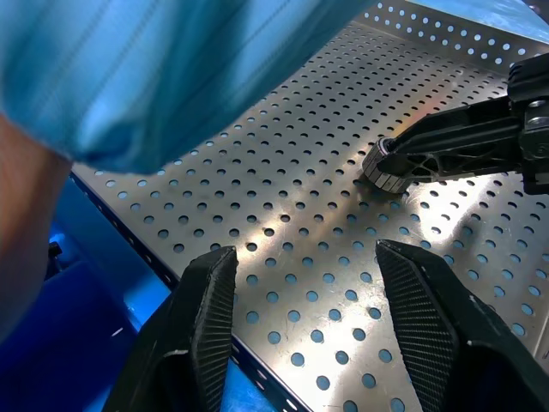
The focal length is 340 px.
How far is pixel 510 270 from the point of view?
204 mm

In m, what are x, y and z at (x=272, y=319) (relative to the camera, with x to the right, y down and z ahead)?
(-0.001, 0.056, 0.173)

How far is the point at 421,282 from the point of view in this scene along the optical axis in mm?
77

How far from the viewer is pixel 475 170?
176 mm

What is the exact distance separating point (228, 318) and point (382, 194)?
169 millimetres

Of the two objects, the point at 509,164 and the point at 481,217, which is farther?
the point at 481,217

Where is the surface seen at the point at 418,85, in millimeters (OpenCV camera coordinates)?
(146, -127, 342)

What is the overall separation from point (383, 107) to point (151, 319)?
29.3 cm

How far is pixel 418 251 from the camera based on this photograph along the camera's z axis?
3.55 inches

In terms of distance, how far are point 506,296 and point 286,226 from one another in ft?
0.438

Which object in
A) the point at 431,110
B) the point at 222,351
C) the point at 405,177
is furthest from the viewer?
the point at 431,110

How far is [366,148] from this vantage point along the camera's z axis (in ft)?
0.885

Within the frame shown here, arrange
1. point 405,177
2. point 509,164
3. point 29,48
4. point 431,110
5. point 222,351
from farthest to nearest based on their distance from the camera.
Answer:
point 431,110
point 405,177
point 509,164
point 222,351
point 29,48

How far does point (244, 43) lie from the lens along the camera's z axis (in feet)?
0.254

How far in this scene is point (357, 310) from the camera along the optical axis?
18.0 cm

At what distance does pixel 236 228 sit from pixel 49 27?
156 millimetres

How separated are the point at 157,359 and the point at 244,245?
142mm

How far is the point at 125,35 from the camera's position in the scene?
6.7cm

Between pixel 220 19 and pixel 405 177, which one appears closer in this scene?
pixel 220 19

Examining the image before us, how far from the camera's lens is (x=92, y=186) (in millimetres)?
226

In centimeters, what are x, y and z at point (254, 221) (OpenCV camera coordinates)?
(-1.3, 0.7, 21.8)

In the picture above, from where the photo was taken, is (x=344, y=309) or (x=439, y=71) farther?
(x=439, y=71)

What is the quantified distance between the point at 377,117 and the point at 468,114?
4.09 inches
